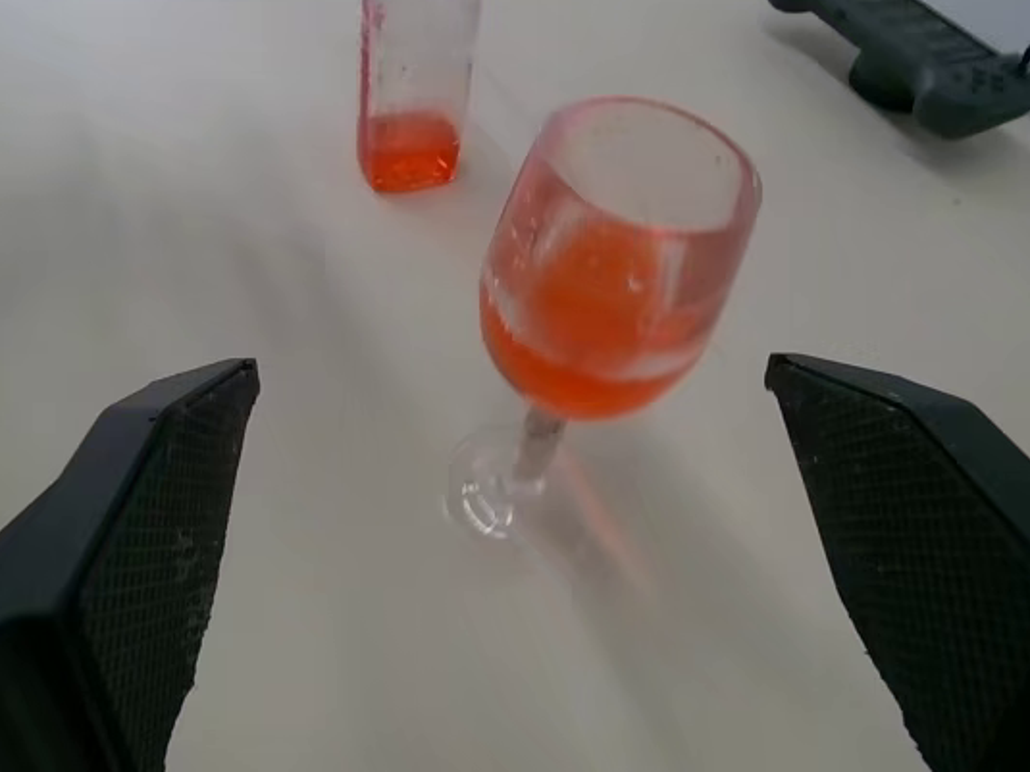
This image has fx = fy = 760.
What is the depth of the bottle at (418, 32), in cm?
37.3
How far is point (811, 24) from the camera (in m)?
0.647
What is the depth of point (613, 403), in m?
0.225
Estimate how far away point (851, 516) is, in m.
0.085
